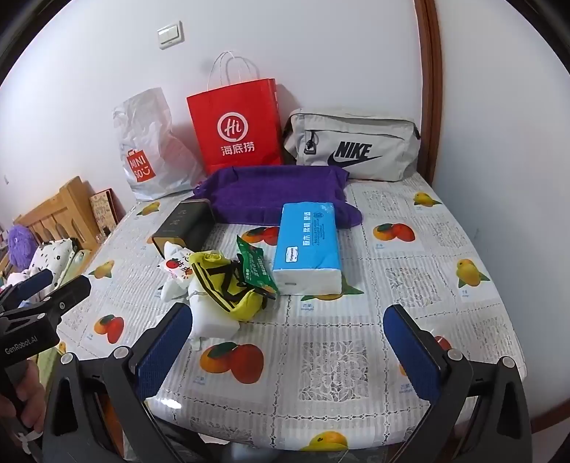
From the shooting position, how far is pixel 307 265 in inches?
10.99

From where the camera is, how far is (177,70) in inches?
20.69

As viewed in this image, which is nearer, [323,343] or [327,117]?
[323,343]

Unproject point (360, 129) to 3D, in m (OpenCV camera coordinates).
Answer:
(0.191, -0.262, 0.509)

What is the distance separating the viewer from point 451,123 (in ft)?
1.614

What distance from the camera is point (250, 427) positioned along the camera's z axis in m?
0.171

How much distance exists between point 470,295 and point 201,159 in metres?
0.750

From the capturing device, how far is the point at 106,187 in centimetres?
77.7

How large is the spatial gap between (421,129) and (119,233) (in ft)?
3.275

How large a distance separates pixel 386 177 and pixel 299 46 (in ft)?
1.523

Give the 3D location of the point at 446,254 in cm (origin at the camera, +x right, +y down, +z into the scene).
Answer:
(28.7, 3.9, 32.4)

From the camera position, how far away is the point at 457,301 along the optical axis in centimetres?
25.0

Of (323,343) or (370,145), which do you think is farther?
(370,145)

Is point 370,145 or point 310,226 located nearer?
point 310,226

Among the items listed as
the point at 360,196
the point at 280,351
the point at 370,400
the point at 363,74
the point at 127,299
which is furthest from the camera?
the point at 363,74

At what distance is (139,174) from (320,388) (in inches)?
26.15

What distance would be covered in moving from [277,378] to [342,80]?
2.415 feet

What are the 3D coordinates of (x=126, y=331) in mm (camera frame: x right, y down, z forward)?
(-261, 159, 274)

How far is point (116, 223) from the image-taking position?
0.825 meters

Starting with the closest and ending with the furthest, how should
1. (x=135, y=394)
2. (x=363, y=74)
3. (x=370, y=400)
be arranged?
(x=135, y=394) → (x=370, y=400) → (x=363, y=74)

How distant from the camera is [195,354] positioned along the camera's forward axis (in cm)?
24.8

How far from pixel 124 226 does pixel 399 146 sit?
78.6 cm

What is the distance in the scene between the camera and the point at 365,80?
0.549 m
